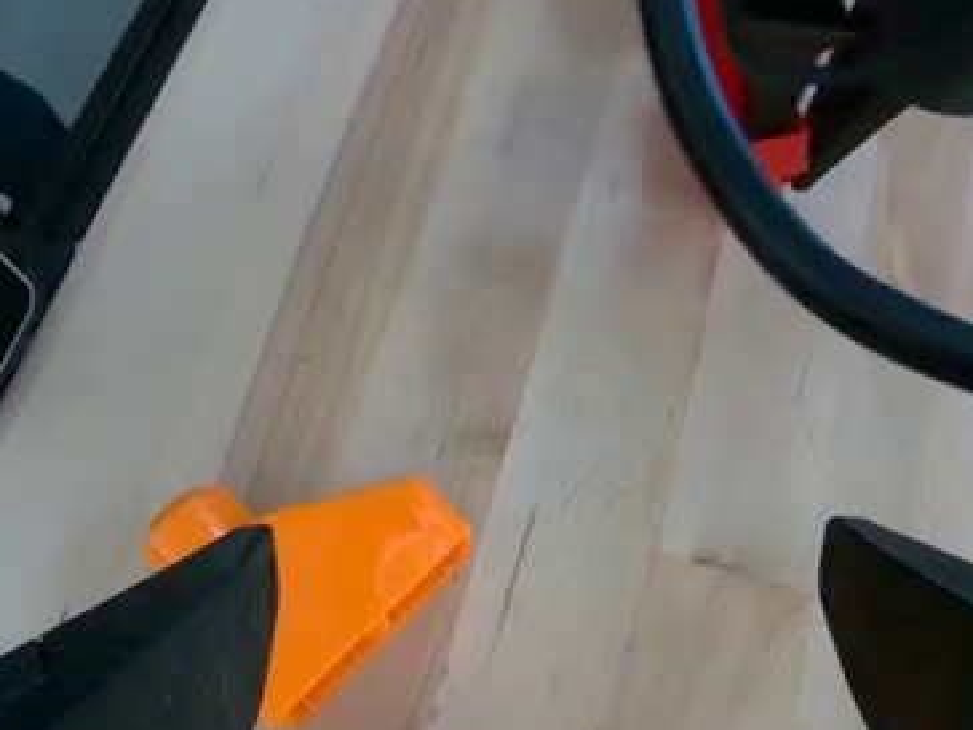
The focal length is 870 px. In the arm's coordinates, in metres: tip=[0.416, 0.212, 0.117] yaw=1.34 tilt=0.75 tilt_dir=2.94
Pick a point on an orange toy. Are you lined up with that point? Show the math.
Orange toy: pixel (324, 589)
Where the gripper would land if lowered vertically: (541, 682)
Gap right in the picture: about -0.049 m
Gap up in the picture: about 0.017 m
Picture right, in the arm's axes = (cos(yaw), sin(yaw)) = (cos(1.34), sin(1.34)) = (0.229, 0.973)
Picture up, in the arm's axes = (-sin(yaw), cos(yaw)) = (-0.973, 0.229)
Move = gap right * picture right + gap up * picture up = -0.049 * (0.229, 0.973) + 0.017 * (-0.973, 0.229) = (-0.028, -0.044) m
Goal = tip + move = (0.416, 0.212) + (-0.028, -0.044) = (0.388, 0.168) m
Length of the move = sqrt((-0.028)^2 + (-0.044)^2) = 0.052 m
Lined up (within 0.02 m)? 0.052 >= 0.02, so no
